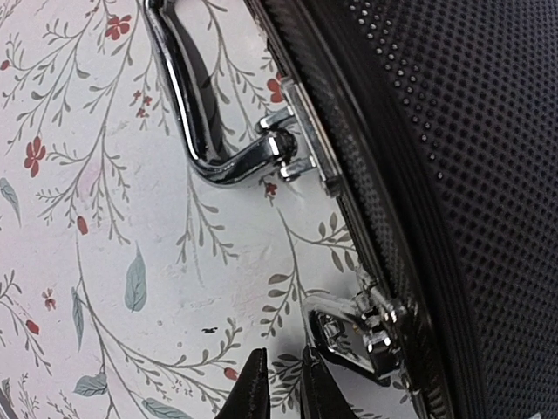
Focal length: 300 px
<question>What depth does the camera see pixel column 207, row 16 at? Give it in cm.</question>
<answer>Roughly 10.5 cm.</answer>
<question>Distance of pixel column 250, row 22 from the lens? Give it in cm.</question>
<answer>Pixel column 250, row 22 sits about 10.4 cm away.</answer>
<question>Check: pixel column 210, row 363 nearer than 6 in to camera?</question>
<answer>Yes</answer>
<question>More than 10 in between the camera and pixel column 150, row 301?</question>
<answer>No</answer>
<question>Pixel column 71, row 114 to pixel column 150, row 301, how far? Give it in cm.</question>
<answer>The distance is about 9.0 cm.</answer>
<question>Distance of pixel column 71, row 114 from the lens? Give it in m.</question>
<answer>It's 0.107 m away.</answer>
